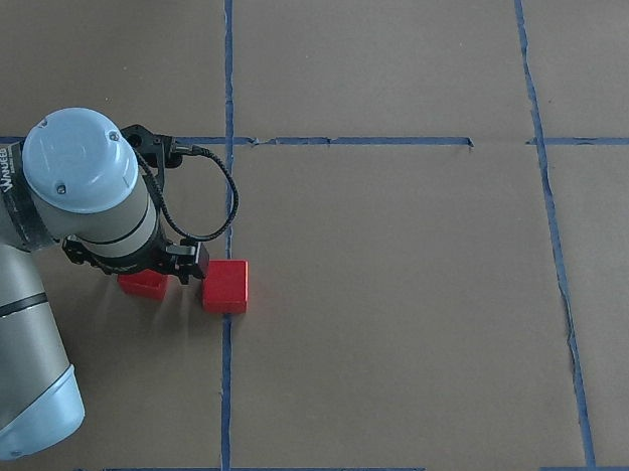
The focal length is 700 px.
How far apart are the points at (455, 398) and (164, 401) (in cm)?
32.5
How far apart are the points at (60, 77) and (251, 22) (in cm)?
26.7
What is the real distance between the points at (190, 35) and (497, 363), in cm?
56.9
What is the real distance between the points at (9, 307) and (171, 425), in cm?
31.0
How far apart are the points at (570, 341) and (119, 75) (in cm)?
64.6
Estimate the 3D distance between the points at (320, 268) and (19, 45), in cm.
50.0
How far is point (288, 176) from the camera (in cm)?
88.6
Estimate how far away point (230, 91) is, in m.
0.93
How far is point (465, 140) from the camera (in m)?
0.90
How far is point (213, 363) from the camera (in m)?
0.80
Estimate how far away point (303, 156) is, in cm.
89.4
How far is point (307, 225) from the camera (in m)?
0.86
